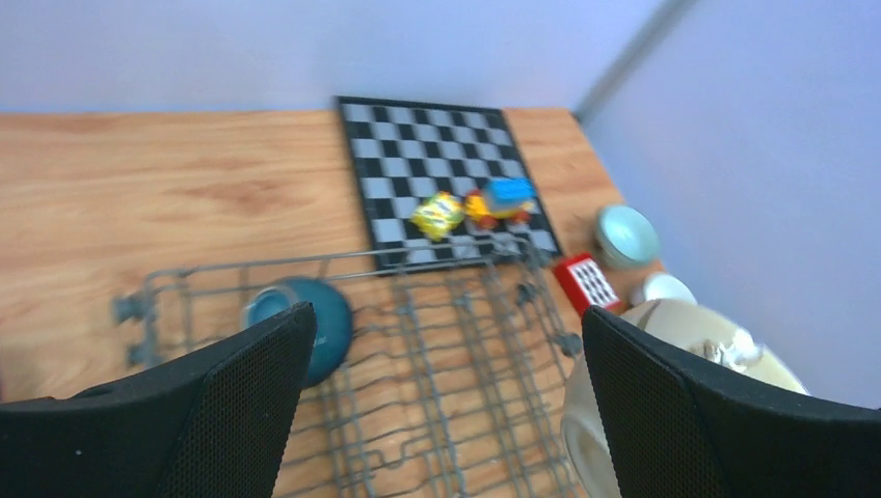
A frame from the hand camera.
What lateral offset do the fingertips have to make up to be aligned with the dark teal bowl at pixel (295, 289) (centimeters)? Tell me briefly.
Answer:
15.5 cm to the left, more or less.
How far does the hand need to go straight ahead to be even with the dark teal bowl at pixel (295, 289) (centimeters)? Tell me briefly.
Answer:
The dark teal bowl at pixel (295, 289) is 17.4 cm ahead.
